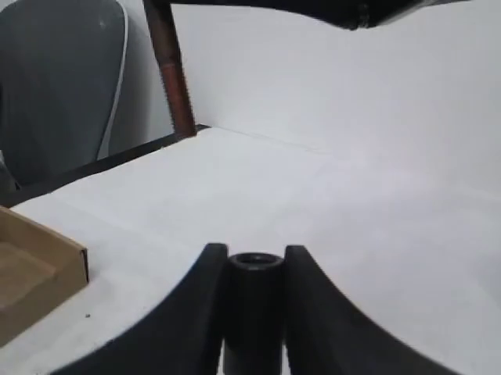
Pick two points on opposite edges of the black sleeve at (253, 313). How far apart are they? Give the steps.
Real size ≈ 1.6 cm
Opposite edges: (225, 313), (283, 313)
Apparent size = 283 - 225 = 58 px
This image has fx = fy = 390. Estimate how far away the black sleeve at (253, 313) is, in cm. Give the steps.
Depth = focal length * real size / apparent size = 390 * 1.6 / 58 = 10.8 cm
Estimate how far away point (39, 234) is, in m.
0.415
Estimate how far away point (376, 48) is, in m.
0.602
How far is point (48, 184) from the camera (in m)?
0.582
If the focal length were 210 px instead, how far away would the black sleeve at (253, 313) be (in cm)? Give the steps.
Depth = focal length * real size / apparent size = 210 * 1.6 / 58 = 5.8 cm
